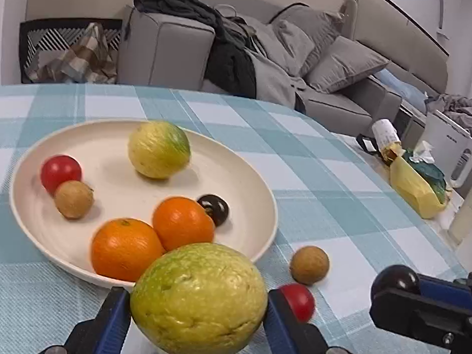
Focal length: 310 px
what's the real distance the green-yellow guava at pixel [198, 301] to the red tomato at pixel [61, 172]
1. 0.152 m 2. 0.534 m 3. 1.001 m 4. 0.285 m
1. 0.152 m
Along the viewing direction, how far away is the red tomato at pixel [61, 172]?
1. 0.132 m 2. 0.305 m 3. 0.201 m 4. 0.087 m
3. 0.201 m
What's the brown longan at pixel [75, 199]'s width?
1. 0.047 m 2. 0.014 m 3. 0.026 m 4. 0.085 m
3. 0.026 m
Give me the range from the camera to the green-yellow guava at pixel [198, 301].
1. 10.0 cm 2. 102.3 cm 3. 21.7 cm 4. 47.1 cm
1. 10.0 cm
